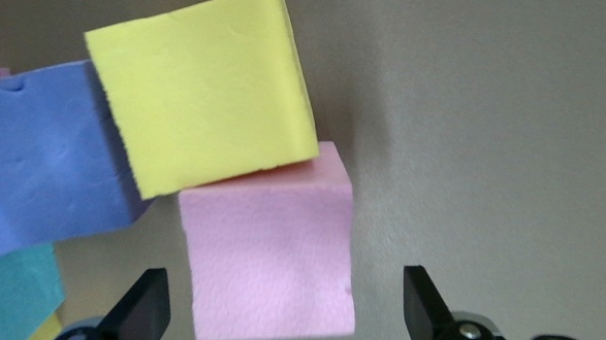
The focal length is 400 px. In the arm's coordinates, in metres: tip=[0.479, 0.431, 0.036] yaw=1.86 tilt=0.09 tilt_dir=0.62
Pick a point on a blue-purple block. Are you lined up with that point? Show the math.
Blue-purple block: pixel (48, 155)
Going straight down, the gripper lands at: (286, 271)
Offset right in the image ~ -0.077 m
Offset up in the image ~ 0.057 m
Image right, in the arm's axes = (cos(yaw), sin(yaw)) = (cos(1.86), sin(1.86)) = (-0.285, 0.958)
Image up, in the arm's axes = (-sin(yaw), cos(yaw)) = (-0.958, -0.285)
Move = offset right * image right + offset up * image up = -0.077 * (-0.285, 0.958) + 0.057 * (-0.958, -0.285) = (-0.033, -0.090) m
Goal = tip + move = (0.479, 0.431) + (-0.033, -0.090) = (0.446, 0.341) m
Length of the move = sqrt((-0.033)**2 + (-0.090)**2) = 0.096 m
Lined up (within 0.02 m)? 0.096 >= 0.02, so no
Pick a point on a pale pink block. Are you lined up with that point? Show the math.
Pale pink block: pixel (269, 260)
Going straight down, the gripper lands at: (286, 271)
Offset right in the image ~ -0.004 m
Offset up in the image ~ 0.021 m
Image right, in the arm's axes = (cos(yaw), sin(yaw)) = (cos(1.86), sin(1.86)) = (-0.285, 0.958)
Image up, in the arm's axes = (-sin(yaw), cos(yaw)) = (-0.958, -0.285)
Move = offset right * image right + offset up * image up = -0.004 * (-0.285, 0.958) + 0.021 * (-0.958, -0.285) = (-0.019, -0.010) m
Goal = tip + move = (0.479, 0.431) + (-0.019, -0.010) = (0.460, 0.421) m
Length of the move = sqrt((-0.019)**2 + (-0.010)**2) = 0.021 m
Lined up (within 0.02 m)? 0.021 >= 0.02, so no
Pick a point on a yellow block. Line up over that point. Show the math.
Yellow block: pixel (202, 98)
Going straight down, the gripper lands at: (286, 271)
Offset right in the image ~ -0.025 m
Offset up in the image ~ 0.074 m
Image right, in the arm's axes = (cos(yaw), sin(yaw)) = (cos(1.86), sin(1.86)) = (-0.285, 0.958)
Image up, in the arm's axes = (-sin(yaw), cos(yaw)) = (-0.958, -0.285)
Move = offset right * image right + offset up * image up = -0.025 * (-0.285, 0.958) + 0.074 * (-0.958, -0.285) = (-0.064, -0.045) m
Goal = tip + move = (0.479, 0.431) + (-0.064, -0.045) = (0.415, 0.386) m
Length of the move = sqrt((-0.064)**2 + (-0.045)**2) = 0.078 m
Lined up before the move (within 0.02 m)? 0.078 >= 0.02, so no
